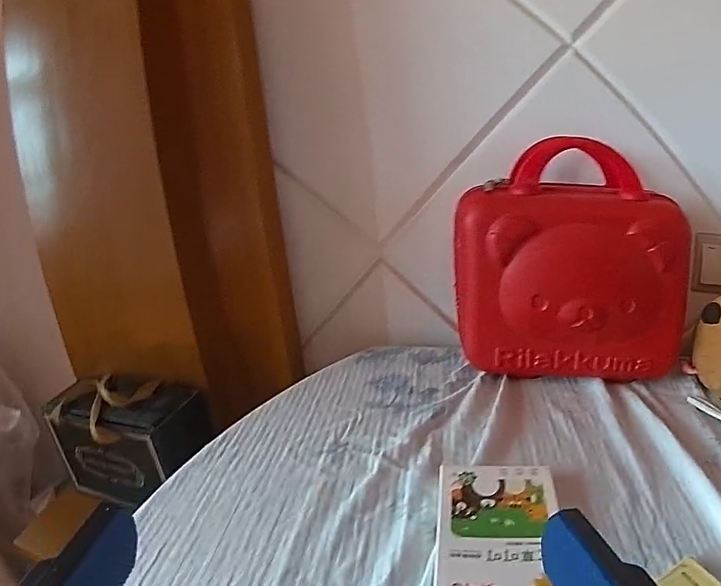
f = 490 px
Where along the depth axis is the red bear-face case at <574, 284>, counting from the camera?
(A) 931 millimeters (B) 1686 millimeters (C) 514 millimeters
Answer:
(C)
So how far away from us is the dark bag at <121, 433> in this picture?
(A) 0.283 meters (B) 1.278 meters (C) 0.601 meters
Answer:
(C)
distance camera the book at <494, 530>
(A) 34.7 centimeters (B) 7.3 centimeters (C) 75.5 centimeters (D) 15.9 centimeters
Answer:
(A)
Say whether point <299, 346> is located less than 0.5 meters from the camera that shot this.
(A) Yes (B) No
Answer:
(B)
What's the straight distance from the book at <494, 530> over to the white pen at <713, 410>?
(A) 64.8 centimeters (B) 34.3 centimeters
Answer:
(B)
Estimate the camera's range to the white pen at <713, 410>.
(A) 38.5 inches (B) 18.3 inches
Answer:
(B)
